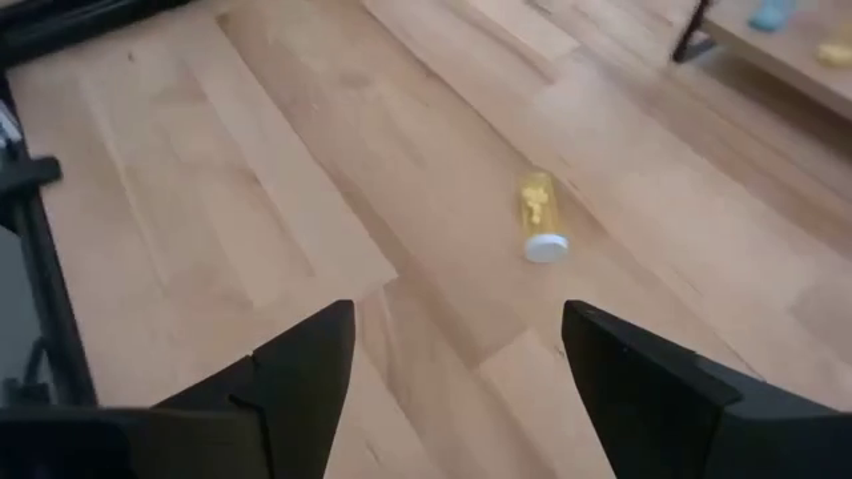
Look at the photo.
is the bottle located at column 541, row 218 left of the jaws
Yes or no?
No

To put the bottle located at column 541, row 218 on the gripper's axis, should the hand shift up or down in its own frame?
Down

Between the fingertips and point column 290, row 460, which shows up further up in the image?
The fingertips

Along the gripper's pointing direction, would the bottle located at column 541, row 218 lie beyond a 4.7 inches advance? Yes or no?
Yes

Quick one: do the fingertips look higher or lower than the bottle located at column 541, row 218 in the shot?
Lower

